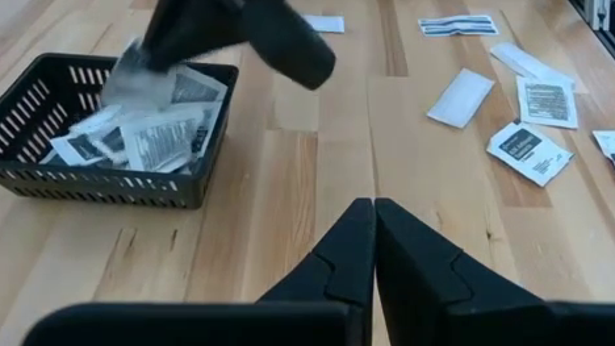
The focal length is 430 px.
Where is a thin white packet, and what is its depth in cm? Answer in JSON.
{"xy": [522, 146], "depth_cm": 35.5}
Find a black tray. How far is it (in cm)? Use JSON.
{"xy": [51, 96], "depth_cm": 32.8}
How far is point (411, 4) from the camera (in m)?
0.518
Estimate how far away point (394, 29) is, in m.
0.478
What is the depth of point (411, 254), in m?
0.075
